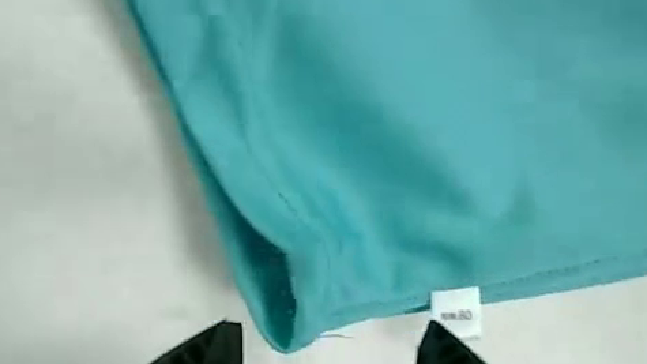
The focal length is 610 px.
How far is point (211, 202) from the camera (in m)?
0.174
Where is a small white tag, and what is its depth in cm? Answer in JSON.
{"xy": [458, 310], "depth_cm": 19.0}
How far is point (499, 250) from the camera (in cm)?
18.1
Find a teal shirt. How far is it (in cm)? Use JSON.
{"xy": [424, 105], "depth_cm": 16.4}
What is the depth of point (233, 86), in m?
0.161
